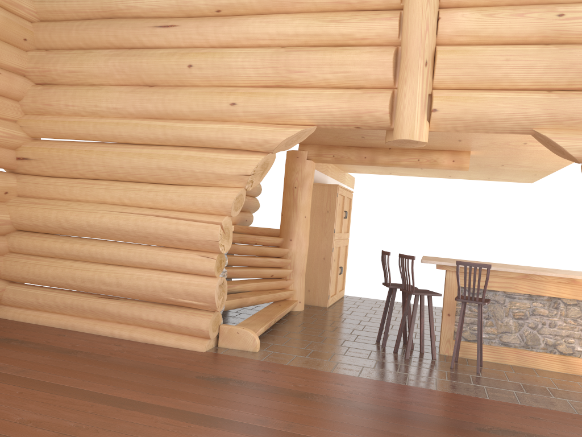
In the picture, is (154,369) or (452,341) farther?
(452,341)

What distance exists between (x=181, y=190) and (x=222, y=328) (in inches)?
70.1

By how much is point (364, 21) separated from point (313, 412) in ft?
13.5

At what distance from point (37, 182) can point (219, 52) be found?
310 centimetres

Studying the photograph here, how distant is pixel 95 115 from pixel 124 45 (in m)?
0.99

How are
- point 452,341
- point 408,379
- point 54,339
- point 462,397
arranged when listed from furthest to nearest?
point 452,341
point 54,339
point 408,379
point 462,397

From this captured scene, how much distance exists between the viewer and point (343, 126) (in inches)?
226

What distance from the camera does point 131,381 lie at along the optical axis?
476 centimetres

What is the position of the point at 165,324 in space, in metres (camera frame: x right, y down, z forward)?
(-1.53, 1.28, 6.14)

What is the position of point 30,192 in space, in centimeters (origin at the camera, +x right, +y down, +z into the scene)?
(-355, -35, 688)

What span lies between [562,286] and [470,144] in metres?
2.50

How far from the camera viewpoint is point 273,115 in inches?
231

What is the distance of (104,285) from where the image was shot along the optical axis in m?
6.38

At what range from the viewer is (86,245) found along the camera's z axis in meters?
6.50

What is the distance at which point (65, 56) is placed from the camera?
6674 millimetres

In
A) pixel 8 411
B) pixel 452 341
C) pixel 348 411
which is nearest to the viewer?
pixel 8 411

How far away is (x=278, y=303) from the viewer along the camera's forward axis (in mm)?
8633

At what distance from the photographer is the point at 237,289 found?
793 centimetres

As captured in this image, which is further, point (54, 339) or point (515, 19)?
point (54, 339)

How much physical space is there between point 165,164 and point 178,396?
293cm

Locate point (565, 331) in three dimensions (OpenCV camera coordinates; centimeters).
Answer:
(353, 145, 649)

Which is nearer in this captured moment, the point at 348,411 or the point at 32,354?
the point at 348,411

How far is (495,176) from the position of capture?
11.7 m
